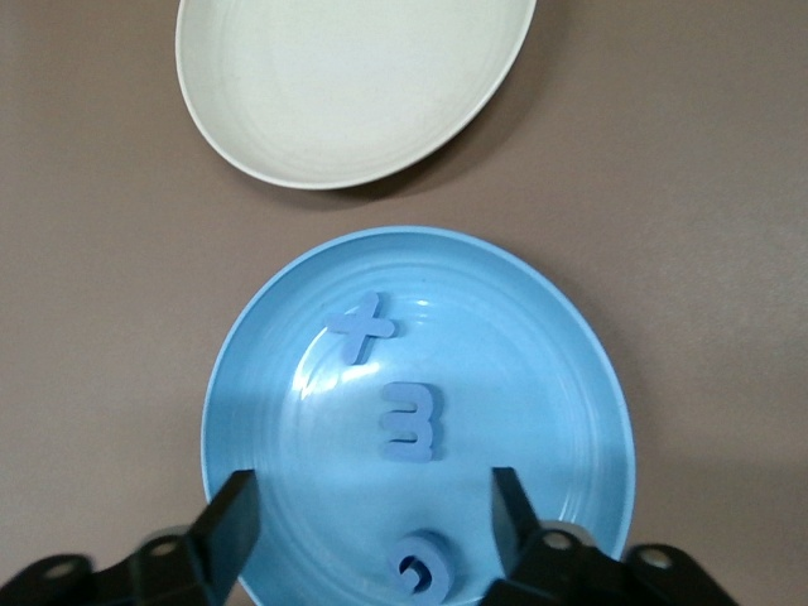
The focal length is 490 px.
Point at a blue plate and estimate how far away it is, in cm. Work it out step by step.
Location: (514, 371)
Endpoints: (203, 416), (628, 416)
Size in pixels = 628 − 203 = 425 px
Actual size ≈ 18.8 cm
Distance from the camera = focal length × actual size / size in pixels = 490 × 18.8 / 425 = 21.7 cm
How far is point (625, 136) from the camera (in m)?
0.222
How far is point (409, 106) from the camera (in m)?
0.248
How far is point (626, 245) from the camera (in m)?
0.217
